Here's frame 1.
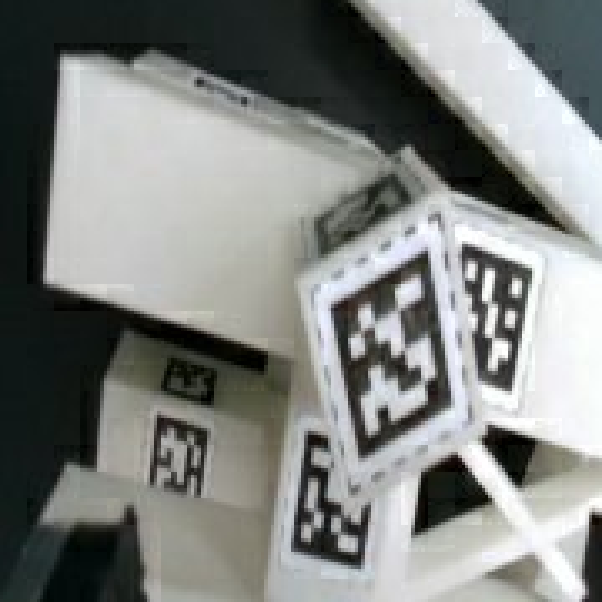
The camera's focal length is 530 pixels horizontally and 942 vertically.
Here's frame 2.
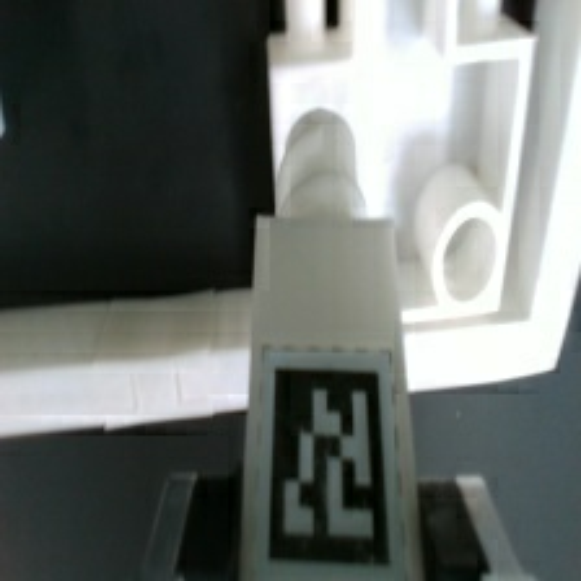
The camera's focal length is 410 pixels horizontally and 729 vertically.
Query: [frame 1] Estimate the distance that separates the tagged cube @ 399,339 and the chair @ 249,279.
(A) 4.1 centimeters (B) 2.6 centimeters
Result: A
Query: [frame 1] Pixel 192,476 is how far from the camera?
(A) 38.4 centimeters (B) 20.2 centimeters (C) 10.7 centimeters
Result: B
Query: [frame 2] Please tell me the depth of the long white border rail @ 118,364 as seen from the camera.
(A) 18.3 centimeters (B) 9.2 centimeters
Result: A
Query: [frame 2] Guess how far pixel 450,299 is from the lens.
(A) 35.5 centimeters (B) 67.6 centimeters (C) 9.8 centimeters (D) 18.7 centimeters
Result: D
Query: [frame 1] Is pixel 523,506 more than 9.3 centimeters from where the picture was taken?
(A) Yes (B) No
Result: A
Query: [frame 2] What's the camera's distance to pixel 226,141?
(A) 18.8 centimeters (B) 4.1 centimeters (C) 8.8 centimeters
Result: A
